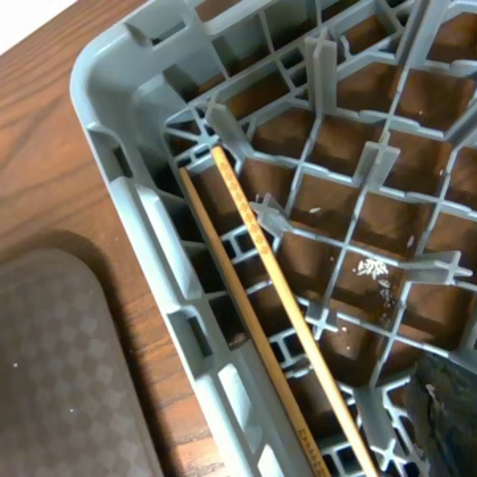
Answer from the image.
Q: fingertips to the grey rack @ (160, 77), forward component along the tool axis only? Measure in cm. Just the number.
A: 18.6
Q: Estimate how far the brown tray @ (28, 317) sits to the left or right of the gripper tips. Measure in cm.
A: left by 12.2
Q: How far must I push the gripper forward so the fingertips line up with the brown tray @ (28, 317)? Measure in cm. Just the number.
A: 19.3
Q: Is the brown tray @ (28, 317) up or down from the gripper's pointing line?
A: down
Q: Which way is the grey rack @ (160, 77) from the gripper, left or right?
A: left
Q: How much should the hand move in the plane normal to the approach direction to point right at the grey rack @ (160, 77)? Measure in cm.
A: left by 1.8; up by 5.2
